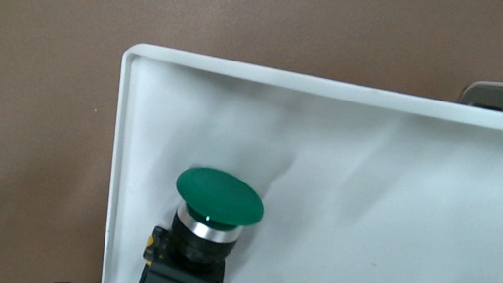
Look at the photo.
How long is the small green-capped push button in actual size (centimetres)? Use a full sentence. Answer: The actual length of the small green-capped push button is close to 4.5 cm.
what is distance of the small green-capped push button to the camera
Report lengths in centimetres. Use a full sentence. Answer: The depth of the small green-capped push button is 18.4 cm.
